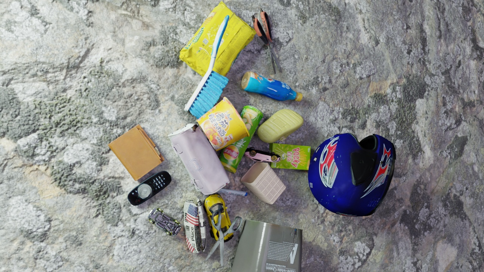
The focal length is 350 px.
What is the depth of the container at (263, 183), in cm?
113.1
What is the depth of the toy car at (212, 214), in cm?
108.8
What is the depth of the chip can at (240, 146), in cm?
110.8
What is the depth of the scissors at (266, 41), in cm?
116.5
